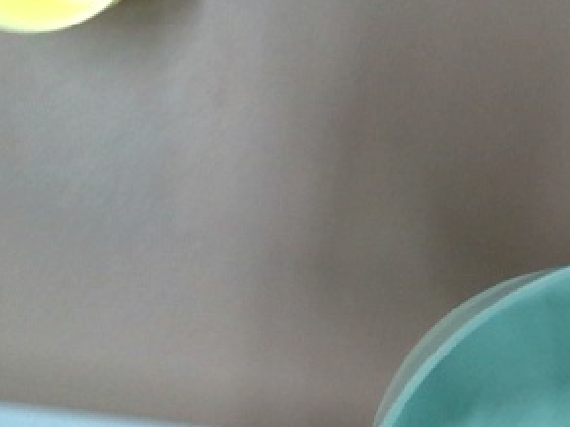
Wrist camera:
What depth would a depth sensor at the camera report for point (206, 189)?

355 mm.

Let me check the distance from point (367, 412) to point (206, 189).

138 mm.

Find the depth of point (196, 265).

363 mm.

In this picture, how far from the camera is point (288, 216)?

358 mm.

How far is point (490, 14) from where the picture was taken?

336 mm.

Now find how far point (214, 55) is from point (196, 265).

96 mm.

